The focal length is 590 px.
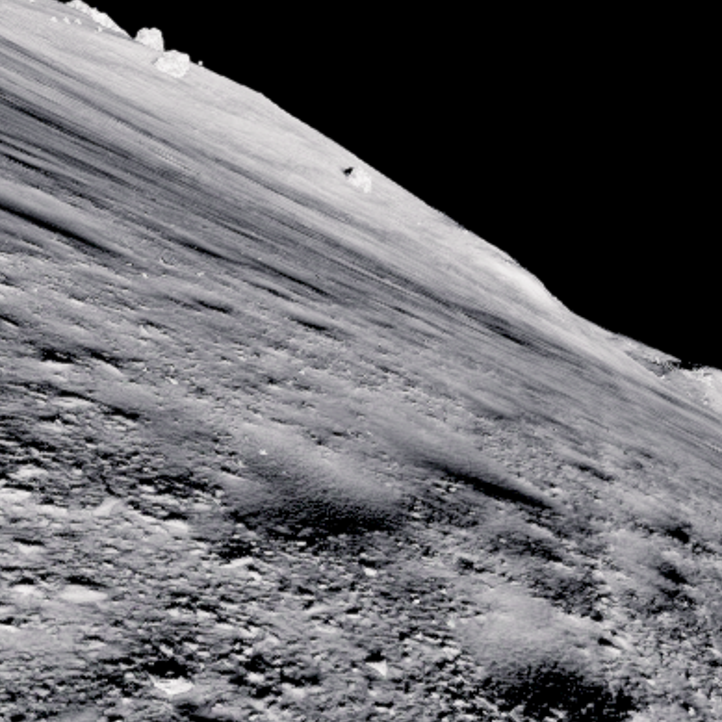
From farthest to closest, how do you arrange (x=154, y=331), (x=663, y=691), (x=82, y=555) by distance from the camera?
(x=154, y=331), (x=663, y=691), (x=82, y=555)

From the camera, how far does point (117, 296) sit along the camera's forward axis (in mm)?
4314

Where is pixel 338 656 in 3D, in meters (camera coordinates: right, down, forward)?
(-0.06, 0.89, 1.79)

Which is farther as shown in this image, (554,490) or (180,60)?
(180,60)

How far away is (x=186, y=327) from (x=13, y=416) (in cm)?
203

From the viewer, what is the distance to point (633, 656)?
8.26 ft

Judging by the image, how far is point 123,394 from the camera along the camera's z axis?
289 cm

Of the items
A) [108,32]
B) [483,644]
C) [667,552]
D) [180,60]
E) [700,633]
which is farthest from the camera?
[108,32]

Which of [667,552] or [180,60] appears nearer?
[667,552]

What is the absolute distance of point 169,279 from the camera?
546 cm

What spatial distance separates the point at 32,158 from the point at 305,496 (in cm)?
756

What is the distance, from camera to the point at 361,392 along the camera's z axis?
4.74m

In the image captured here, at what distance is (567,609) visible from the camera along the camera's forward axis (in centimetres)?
268

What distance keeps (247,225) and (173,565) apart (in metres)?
12.5

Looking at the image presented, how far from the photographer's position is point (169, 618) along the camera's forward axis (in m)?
1.68

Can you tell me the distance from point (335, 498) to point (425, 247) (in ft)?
203

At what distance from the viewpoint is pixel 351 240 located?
32.3 m

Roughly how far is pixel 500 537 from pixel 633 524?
83.7 inches

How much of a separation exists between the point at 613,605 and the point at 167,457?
2315 mm

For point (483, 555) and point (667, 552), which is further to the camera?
point (667, 552)

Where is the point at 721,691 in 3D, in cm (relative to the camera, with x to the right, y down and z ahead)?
(170, 156, 253)

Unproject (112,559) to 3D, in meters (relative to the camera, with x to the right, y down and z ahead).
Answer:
(-0.70, 0.57, 1.82)

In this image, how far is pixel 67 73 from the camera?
50348 mm
